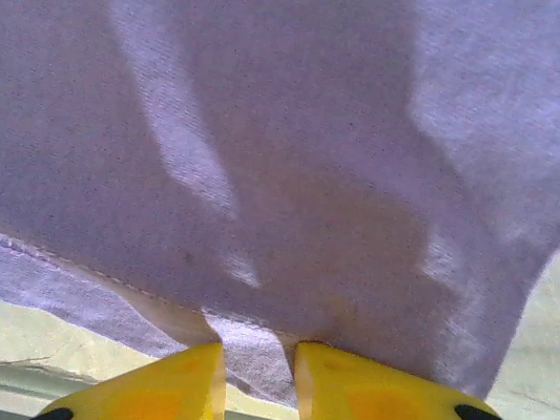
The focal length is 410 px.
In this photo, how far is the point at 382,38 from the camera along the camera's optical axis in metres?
0.065

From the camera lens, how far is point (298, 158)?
74 millimetres

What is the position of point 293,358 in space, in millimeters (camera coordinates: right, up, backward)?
(3, -34, -94)

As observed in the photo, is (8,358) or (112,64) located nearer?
(112,64)

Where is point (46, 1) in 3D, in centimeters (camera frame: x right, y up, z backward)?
(-4.0, 3.5, -6.7)

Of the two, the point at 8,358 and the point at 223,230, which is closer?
the point at 223,230

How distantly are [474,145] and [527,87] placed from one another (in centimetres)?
1.1

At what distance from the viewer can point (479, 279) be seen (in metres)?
0.080

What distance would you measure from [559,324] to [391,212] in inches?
1.60

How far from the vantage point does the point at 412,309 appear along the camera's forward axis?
8.5cm

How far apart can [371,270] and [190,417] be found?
0.042 m

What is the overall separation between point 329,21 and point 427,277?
0.165 feet

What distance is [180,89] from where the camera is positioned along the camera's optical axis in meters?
0.071

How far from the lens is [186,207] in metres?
0.081

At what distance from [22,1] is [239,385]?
92 mm

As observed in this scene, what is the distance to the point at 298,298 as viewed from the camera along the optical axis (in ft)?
0.283

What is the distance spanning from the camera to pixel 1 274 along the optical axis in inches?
3.69

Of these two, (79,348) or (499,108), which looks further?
(79,348)

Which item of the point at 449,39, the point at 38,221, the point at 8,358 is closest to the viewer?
the point at 449,39

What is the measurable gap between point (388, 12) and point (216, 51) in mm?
27

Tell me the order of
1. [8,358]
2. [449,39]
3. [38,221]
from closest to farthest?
[449,39] < [38,221] < [8,358]

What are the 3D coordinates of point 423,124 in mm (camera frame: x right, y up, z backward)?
(24, 14, -70)

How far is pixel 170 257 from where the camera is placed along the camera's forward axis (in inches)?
3.39
